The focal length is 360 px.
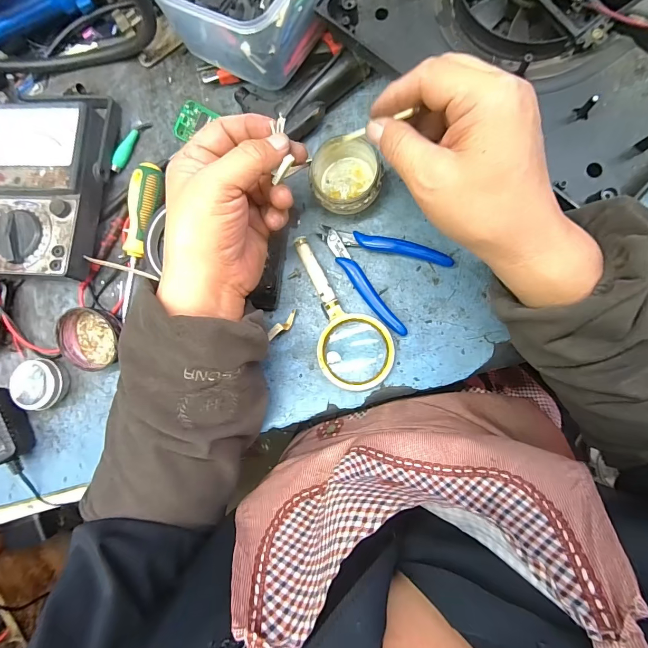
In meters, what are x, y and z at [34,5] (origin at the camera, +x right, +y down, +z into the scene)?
(-0.278, -0.306, 0.346)

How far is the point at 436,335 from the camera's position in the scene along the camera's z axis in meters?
0.325

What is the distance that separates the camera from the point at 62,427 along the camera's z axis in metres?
0.378

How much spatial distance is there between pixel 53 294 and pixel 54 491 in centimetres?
20.7

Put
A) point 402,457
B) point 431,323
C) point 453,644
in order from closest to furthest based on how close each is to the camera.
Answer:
point 453,644
point 402,457
point 431,323

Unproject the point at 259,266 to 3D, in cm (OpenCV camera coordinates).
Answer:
(-5.1, -4.5, 28.4)

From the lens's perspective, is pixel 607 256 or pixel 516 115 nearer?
pixel 516 115

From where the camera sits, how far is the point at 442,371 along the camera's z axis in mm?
322

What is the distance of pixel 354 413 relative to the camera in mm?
370

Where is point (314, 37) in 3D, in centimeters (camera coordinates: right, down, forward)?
(-0.8, -25.3, 31.9)

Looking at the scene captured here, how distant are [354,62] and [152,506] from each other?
1.327ft

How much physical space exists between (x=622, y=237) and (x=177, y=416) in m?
0.318

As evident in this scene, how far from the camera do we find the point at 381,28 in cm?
30.9

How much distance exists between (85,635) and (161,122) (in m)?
0.421

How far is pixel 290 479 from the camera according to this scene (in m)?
0.294

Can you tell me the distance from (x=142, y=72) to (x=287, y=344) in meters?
0.324

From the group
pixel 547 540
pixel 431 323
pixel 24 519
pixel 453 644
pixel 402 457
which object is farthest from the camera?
pixel 24 519

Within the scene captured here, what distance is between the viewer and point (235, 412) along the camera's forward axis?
29.5 centimetres

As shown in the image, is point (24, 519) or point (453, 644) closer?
point (453, 644)

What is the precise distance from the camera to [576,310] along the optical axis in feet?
0.704

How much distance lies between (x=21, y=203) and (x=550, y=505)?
49.6cm

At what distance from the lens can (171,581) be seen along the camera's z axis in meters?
0.257
